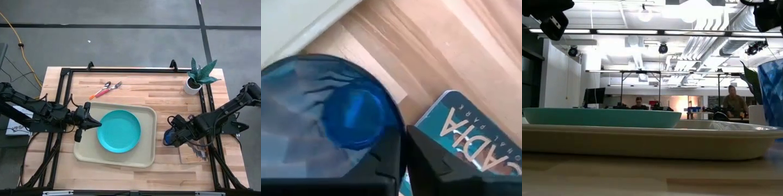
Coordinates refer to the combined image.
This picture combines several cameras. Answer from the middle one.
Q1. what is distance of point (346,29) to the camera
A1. ~20.5 cm

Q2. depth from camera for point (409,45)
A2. ~20.9 cm

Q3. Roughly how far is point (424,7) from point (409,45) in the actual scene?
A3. ~3.9 cm

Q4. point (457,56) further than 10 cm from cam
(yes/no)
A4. yes

